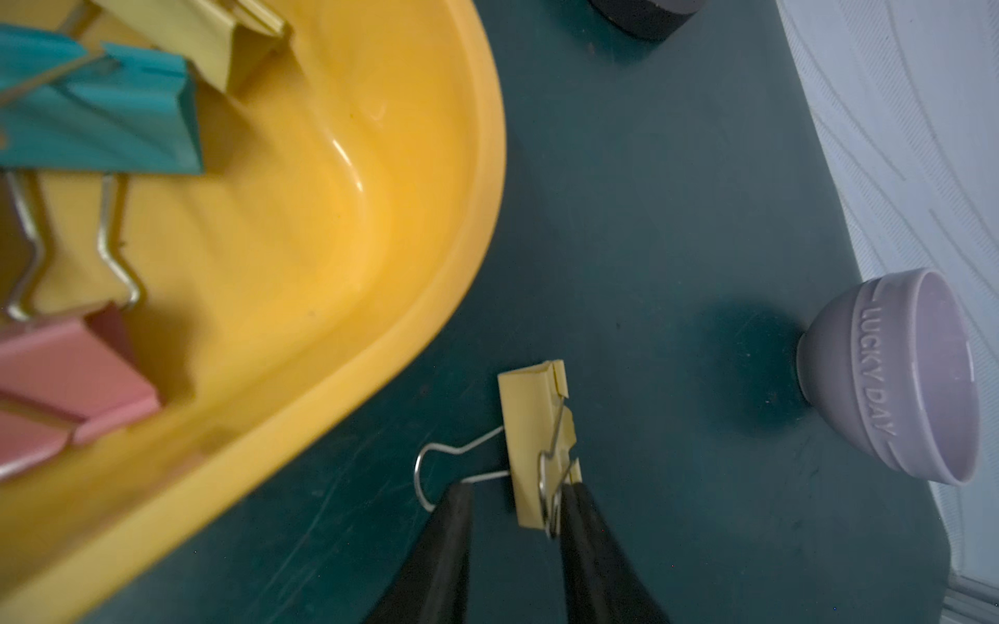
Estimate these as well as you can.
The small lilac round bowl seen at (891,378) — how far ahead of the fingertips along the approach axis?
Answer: 0.091 m
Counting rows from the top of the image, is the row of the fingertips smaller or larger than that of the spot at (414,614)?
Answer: smaller
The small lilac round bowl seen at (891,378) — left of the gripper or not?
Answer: no
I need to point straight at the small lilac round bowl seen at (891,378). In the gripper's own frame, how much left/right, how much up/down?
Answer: right 0.206 m, down 0.029 m
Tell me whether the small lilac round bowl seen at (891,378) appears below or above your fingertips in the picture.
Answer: above
